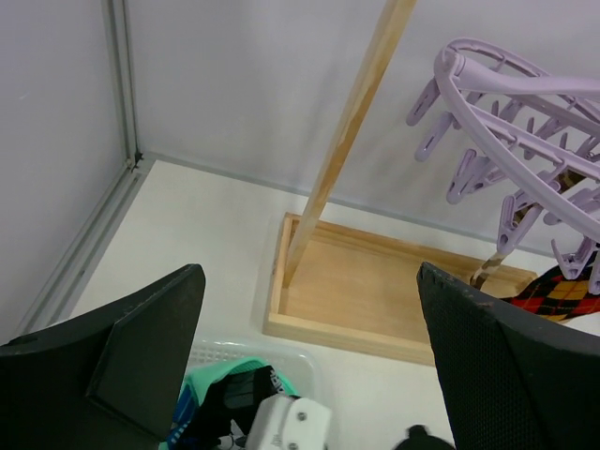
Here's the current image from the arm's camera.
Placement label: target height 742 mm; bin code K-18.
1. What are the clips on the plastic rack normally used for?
Hanging laundry to dry.
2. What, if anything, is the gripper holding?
The gripper does not appear to be holding anything.
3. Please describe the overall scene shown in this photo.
The photo shows a white surface enclosed by pale walls, with a shallow wooden tray-like base and wooden uprights standing on it. A light purple rack with hanging clips is at the upper right, near a piece of checked fabric. Two dark gripper fingers appear in the foreground, with a pale container holding fabric items between them at the bottom.
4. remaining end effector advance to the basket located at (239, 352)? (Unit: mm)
98
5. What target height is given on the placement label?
742 mm.
